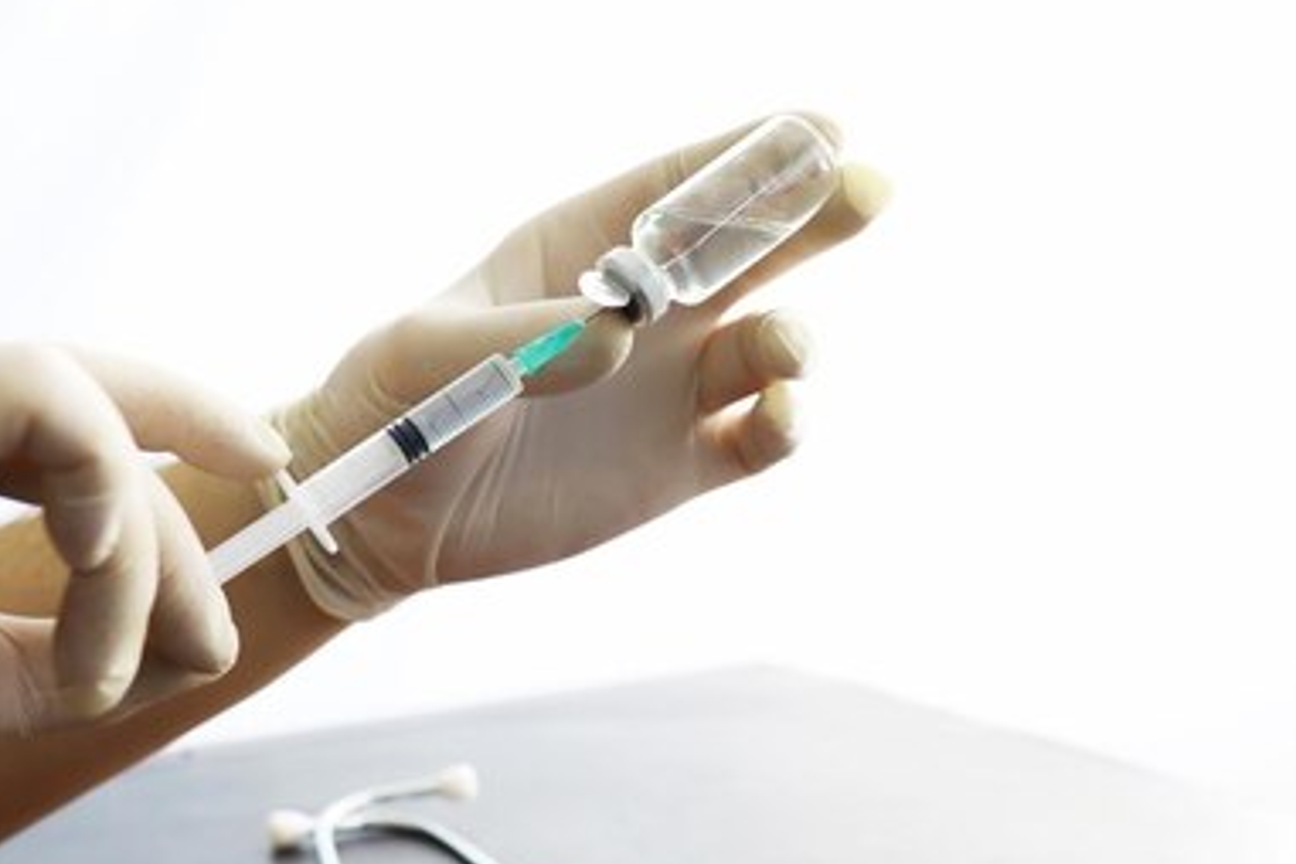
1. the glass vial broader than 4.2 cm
No
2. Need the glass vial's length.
About 7.7 cm
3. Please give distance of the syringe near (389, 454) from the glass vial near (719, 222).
About 11.5 cm
